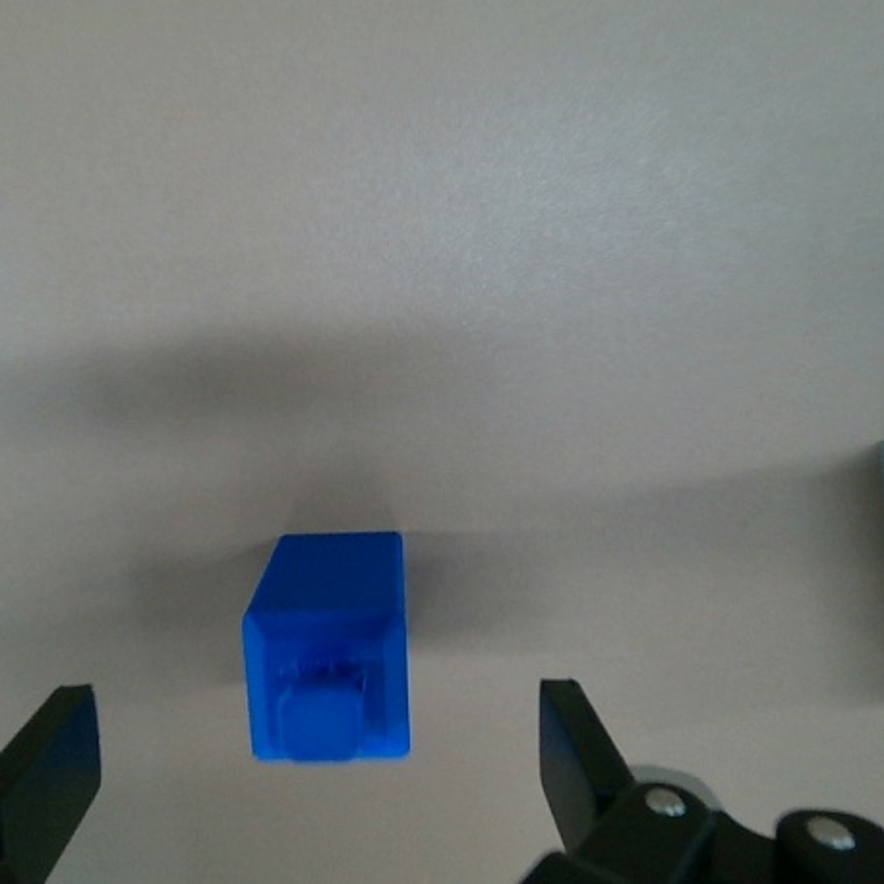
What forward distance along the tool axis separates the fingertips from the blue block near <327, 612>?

4.1cm

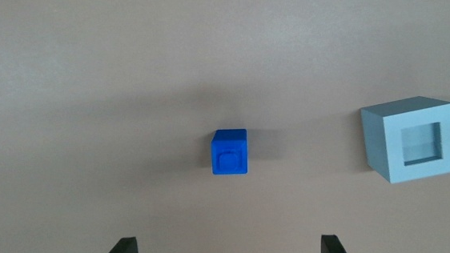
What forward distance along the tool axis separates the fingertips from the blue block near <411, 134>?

24.4cm

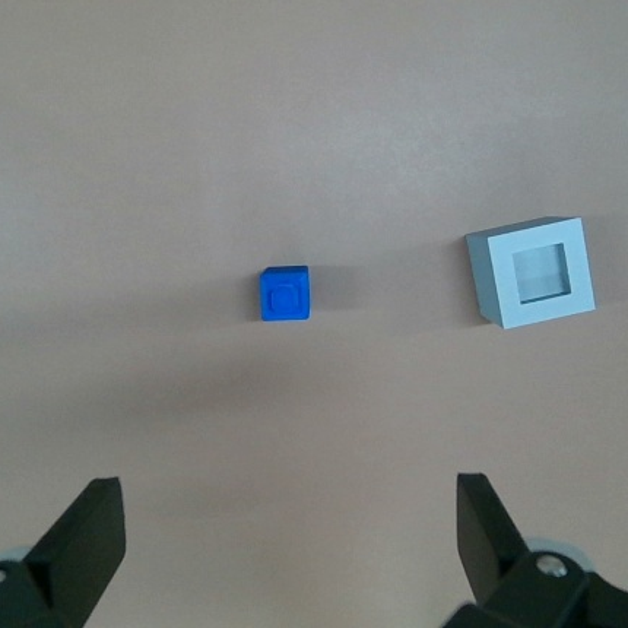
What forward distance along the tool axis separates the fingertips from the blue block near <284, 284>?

38.1cm

